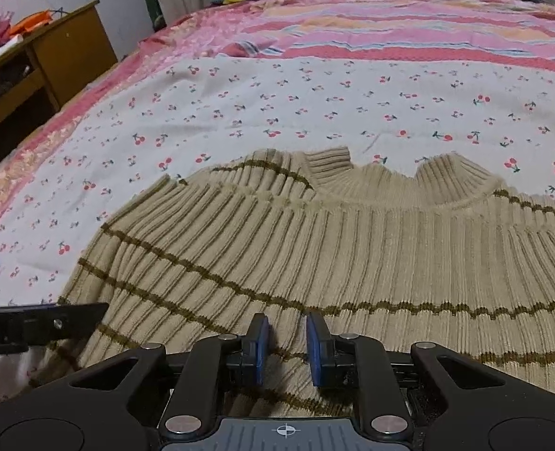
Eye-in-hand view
For the surface at (294, 172) and the surface at (154, 298), whose distance to the camera is larger?
(A) the surface at (154, 298) (B) the surface at (294, 172)
(B)

Compute the depth difference, the surface at (364, 83) minus the surface at (375, 195).
(A) 94 mm (B) 160 mm
(B)

I'd like the distance from the camera to the surface at (394, 140).
(A) 292 mm (B) 70 mm (C) 143 mm (D) 599 mm
(A)

